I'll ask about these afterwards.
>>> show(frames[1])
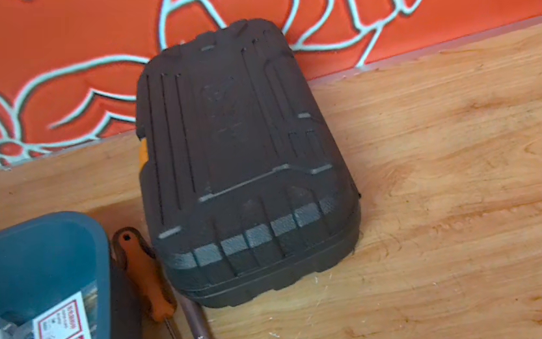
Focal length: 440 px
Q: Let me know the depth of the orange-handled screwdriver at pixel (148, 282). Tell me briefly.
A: It's about 0.346 m away.
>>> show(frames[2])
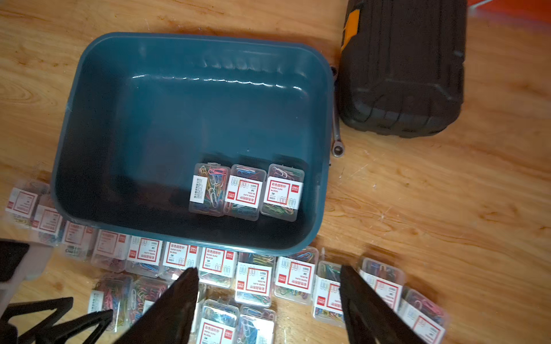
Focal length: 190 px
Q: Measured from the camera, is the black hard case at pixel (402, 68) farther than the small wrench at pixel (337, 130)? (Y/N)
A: N
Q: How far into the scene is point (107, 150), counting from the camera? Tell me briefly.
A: Estimated at 0.327 m.
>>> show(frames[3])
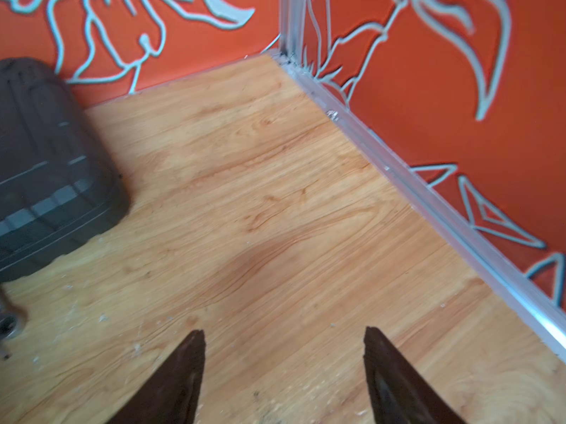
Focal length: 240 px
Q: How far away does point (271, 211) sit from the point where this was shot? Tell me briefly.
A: It's about 0.274 m away.
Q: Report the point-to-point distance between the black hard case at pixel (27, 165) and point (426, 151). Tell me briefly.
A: About 0.452 m.
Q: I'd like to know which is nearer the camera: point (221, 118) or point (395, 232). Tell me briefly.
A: Should be point (395, 232).
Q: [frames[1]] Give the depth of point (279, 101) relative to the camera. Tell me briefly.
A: Approximately 0.355 m.
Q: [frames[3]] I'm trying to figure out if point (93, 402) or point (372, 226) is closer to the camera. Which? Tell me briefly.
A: Looks like point (93, 402).
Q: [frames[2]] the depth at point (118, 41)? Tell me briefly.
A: About 0.282 m from the camera.
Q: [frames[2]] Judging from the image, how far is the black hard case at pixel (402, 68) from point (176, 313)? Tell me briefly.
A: roughly 0.310 m
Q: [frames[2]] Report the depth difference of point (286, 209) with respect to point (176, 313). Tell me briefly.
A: It's 0.195 m farther away.
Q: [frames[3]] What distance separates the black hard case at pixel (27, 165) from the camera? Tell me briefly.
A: Its depth is about 0.213 m.
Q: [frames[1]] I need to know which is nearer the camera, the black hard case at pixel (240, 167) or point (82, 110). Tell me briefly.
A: The black hard case at pixel (240, 167) is closer.
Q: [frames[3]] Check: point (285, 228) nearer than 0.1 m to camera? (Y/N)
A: N
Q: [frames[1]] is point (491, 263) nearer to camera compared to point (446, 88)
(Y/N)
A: Y
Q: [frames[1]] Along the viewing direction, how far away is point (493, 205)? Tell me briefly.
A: 0.307 m, roughly.
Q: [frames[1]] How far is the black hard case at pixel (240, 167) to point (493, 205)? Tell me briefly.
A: ~0.190 m
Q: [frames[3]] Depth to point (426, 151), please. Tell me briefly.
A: That's 0.335 m.
